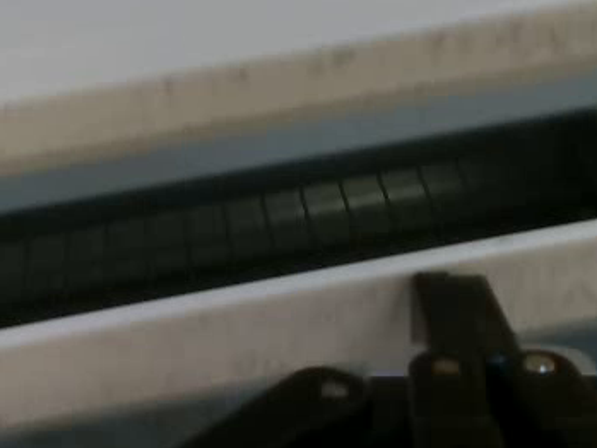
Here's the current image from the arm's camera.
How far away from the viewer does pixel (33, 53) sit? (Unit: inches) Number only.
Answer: 9.3
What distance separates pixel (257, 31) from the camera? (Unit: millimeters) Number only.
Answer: 233
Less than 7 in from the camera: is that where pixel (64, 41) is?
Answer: No
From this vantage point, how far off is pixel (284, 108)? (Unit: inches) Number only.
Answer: 9.3
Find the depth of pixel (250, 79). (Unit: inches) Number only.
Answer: 9.1
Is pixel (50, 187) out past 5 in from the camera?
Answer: Yes
